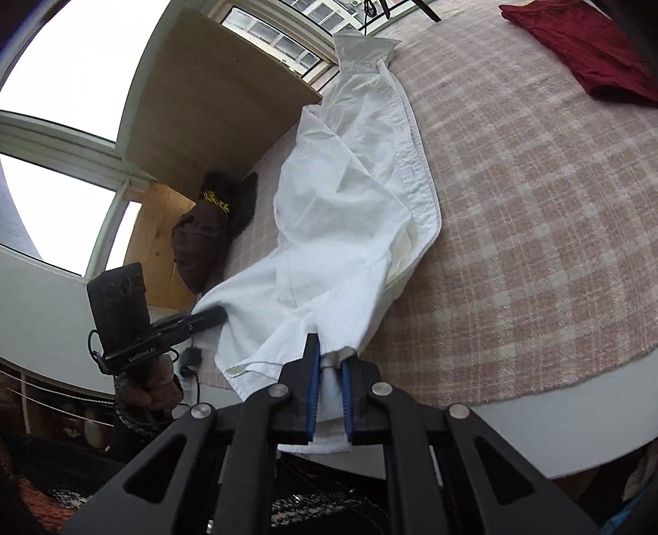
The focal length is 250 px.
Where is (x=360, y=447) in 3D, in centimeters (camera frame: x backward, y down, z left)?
(-18.6, 15.4, -2.7)

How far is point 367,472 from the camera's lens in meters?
0.17

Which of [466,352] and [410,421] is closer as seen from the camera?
[410,421]

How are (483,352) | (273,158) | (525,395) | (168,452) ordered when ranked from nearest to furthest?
(168,452) → (525,395) → (483,352) → (273,158)

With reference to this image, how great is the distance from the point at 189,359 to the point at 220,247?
0.30m

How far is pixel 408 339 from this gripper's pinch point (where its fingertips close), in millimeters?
83

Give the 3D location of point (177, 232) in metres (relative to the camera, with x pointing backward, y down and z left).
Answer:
(-0.541, -0.105, 0.375)

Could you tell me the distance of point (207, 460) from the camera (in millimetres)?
52

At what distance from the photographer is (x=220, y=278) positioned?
1.795ft

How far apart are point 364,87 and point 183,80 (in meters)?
0.43

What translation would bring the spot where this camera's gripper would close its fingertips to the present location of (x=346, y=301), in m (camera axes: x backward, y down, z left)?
(-0.017, -0.021, -0.009)

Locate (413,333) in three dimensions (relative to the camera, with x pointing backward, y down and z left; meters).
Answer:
(-0.183, 0.045, -0.064)

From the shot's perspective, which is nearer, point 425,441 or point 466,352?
point 425,441

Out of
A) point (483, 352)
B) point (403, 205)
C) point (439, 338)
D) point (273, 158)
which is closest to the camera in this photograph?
point (483, 352)

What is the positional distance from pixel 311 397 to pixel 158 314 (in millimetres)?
749

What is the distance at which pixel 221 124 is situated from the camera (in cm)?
49.8

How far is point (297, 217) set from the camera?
0.957 feet

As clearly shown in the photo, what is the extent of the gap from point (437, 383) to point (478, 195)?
14.5cm

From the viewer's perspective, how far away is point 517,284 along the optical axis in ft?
0.43

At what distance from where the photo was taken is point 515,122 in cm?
14.3

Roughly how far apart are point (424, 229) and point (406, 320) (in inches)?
2.86

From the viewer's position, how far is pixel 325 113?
0.35 metres

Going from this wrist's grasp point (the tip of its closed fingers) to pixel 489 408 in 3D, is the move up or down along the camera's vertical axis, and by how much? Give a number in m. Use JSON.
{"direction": "down", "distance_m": 0.051}

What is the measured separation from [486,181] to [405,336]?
0.458 ft

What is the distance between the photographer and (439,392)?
0.506ft

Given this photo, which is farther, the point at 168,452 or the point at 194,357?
the point at 194,357

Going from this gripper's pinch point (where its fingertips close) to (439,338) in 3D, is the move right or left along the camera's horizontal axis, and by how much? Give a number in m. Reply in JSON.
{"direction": "right", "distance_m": 0.078}
